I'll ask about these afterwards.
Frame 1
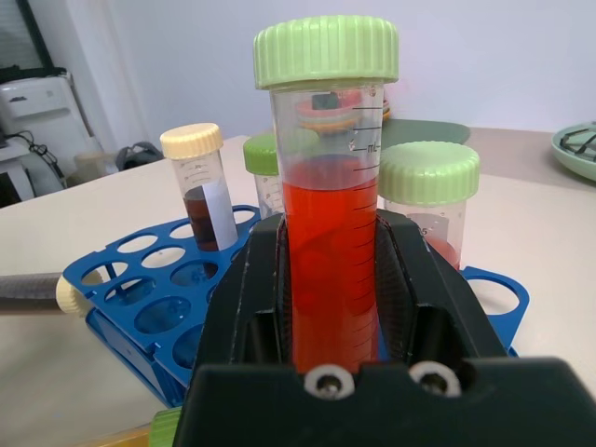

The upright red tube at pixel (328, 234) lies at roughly 8.9 centimeters from the camera.
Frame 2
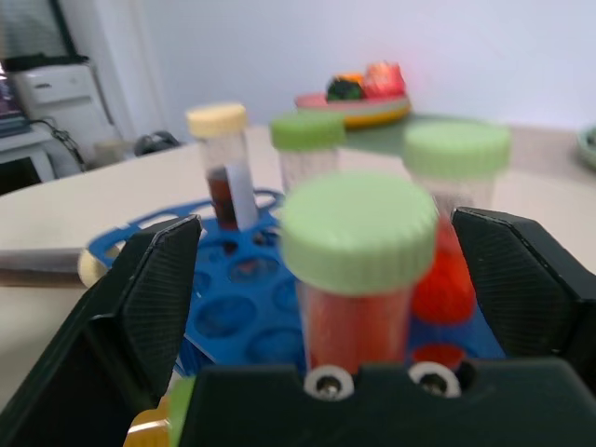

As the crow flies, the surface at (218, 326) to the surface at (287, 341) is 3.2 centimeters.
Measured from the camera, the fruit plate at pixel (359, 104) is 56.2 centimeters away.
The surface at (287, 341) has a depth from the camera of 14.5 centimeters.
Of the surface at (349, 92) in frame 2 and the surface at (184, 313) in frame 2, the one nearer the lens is the surface at (184, 313) in frame 2.
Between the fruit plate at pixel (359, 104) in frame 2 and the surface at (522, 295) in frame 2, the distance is 53.0 centimeters.
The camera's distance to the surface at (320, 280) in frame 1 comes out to 9.4 centimeters.
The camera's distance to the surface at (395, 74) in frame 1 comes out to 8.1 centimeters.
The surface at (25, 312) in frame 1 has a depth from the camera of 25.4 centimeters.
